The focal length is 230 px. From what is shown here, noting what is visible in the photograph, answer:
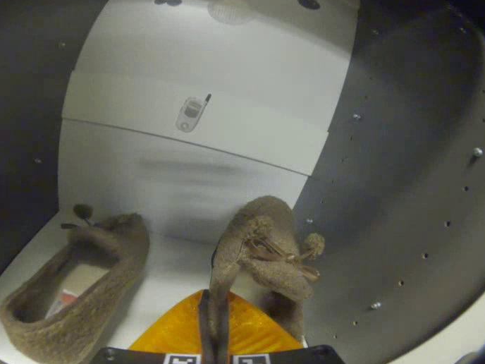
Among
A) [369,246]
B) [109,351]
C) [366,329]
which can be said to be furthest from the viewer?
[369,246]

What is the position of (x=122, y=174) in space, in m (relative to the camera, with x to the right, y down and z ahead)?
(-0.153, -0.015, 0.268)

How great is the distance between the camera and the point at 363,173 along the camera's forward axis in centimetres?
21.6

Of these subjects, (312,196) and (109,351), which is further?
(312,196)

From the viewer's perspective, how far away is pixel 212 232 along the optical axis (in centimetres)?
32.8

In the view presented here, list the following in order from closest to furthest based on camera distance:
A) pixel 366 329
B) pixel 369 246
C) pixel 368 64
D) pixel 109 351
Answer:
pixel 109 351
pixel 366 329
pixel 369 246
pixel 368 64

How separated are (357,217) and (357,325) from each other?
117mm

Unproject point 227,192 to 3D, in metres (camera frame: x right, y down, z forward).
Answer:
(-0.020, 0.015, 0.306)

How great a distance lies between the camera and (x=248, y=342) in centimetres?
7.6

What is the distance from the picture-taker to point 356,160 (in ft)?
0.76

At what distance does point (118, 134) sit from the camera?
0.814 ft

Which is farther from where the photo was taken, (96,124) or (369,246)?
(96,124)

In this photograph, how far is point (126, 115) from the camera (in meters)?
0.24

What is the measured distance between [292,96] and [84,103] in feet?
0.86

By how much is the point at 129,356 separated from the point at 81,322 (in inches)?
3.23

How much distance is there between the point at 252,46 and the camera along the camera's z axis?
24.6 cm

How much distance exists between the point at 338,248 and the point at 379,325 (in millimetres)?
106

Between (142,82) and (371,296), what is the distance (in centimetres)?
34.4

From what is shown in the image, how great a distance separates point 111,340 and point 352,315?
213mm

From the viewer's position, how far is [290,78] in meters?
0.27

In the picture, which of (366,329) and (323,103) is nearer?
(366,329)

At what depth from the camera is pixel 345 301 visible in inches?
6.84

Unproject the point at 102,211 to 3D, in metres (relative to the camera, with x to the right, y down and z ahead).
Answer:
(-0.199, 0.046, 0.282)
